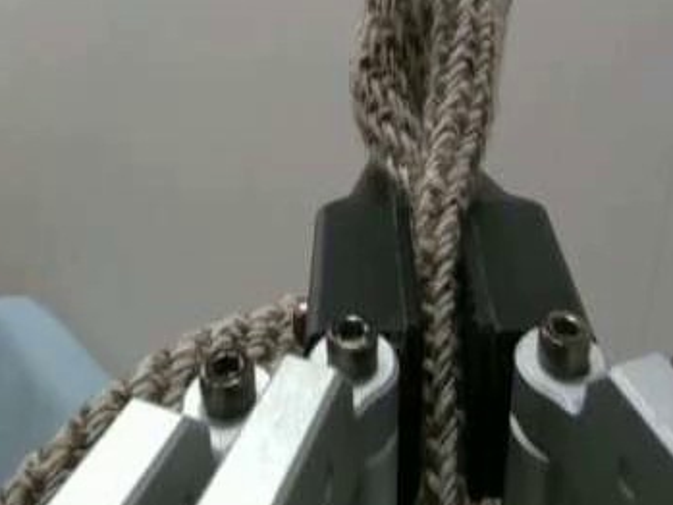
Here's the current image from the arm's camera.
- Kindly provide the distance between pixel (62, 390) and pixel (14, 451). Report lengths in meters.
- The straight-line distance between pixel (62, 390) and pixel (14, 451) is 0.128 m.
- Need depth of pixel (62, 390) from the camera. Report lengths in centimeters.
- Pixel (62, 390) appears at a camera distance of 102.1 cm.
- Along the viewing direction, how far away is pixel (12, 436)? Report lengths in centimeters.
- Measured from the camera, pixel (12, 436) is 107.7 cm away.
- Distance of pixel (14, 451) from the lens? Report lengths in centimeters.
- Along the camera's viewing axis, pixel (14, 451) is 105.8 cm out.
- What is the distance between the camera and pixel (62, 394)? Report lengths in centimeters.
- Pixel (62, 394) is at a depth of 101.5 cm.
